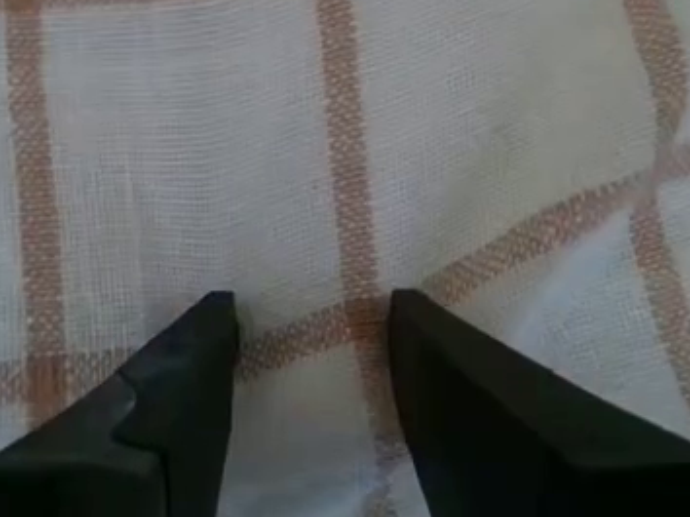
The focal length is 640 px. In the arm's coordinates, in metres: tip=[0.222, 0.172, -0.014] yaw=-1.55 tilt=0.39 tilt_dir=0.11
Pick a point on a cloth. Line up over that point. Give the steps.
Cloth: pixel (316, 86)
Spot straight below the gripper: (315, 328)
Error right in the picture ≈ 0.000 m
Error up in the picture ≈ 0.042 m
Picture right, in the arm's axes = (cos(yaw), sin(yaw)) = (cos(-1.55), sin(-1.55)) = (0.021, -1.000)
Picture up, in the arm's axes = (-sin(yaw), cos(yaw)) = (1.000, 0.021)
Move = error right · picture right + error up · picture up = 0.000 · (0.021, -1.000) + 0.042 · (1.000, 0.021) = (0.042, 0.001) m
Goal = tip + move = (0.222, 0.172) + (0.042, 0.001) = (0.264, 0.173) m
Distance to move = √(0.042² + 0.001²) = 0.042 m
Lined up to begin with (within 0.02 m)? 0.042 ≥ 0.02, so no
